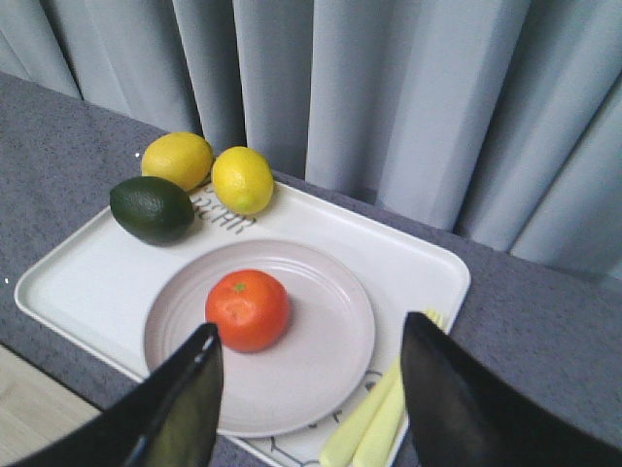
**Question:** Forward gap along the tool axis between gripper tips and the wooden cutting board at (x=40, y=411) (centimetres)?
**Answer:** 19.3 centimetres

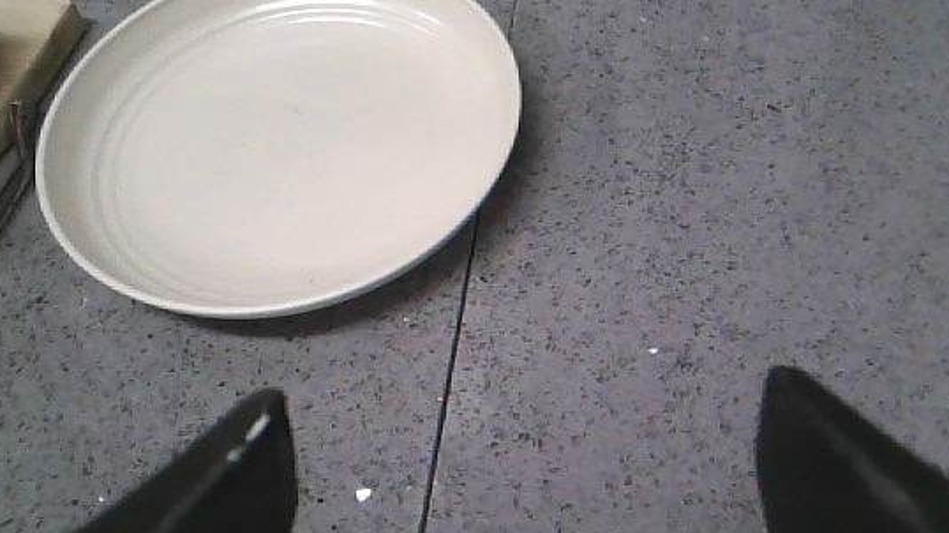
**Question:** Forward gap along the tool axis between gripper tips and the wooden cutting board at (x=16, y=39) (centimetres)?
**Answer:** 31.3 centimetres

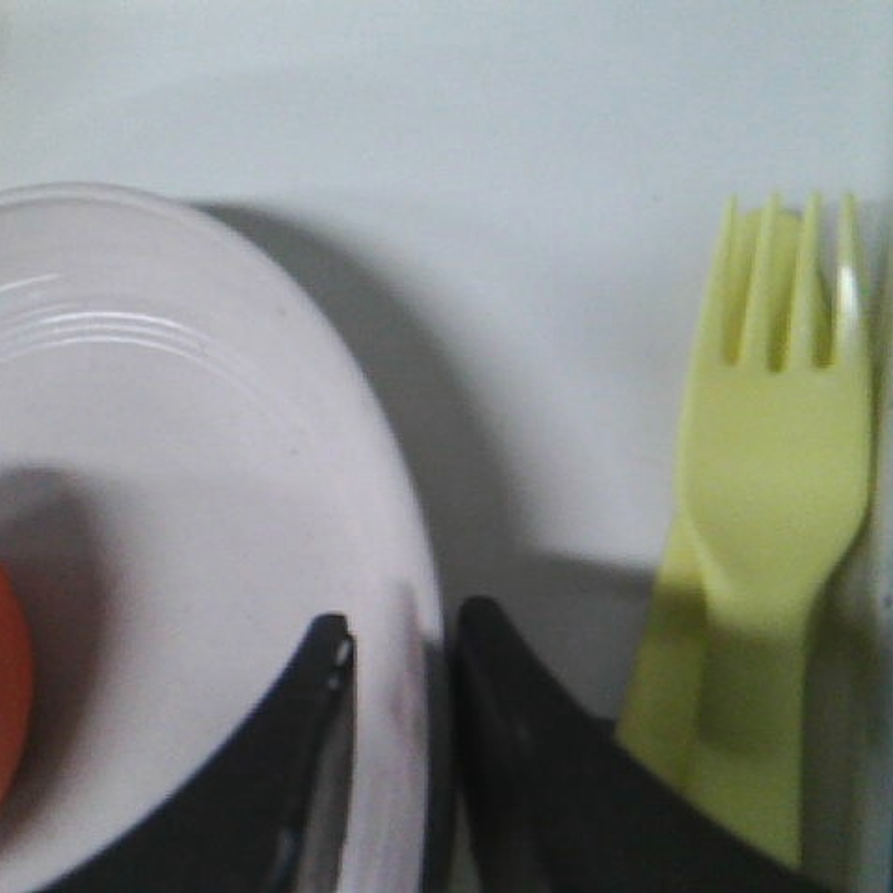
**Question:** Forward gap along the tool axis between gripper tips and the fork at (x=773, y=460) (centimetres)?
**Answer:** 1.5 centimetres

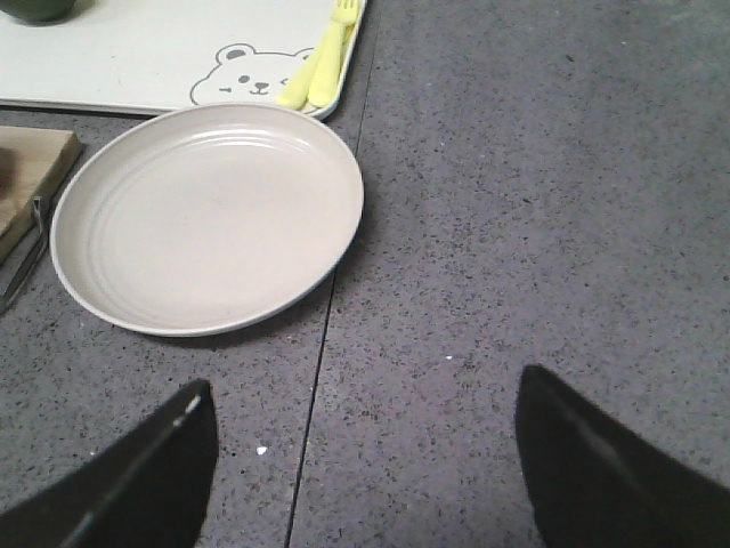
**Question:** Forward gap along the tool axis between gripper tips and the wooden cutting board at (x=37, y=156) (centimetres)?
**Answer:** 31.2 centimetres

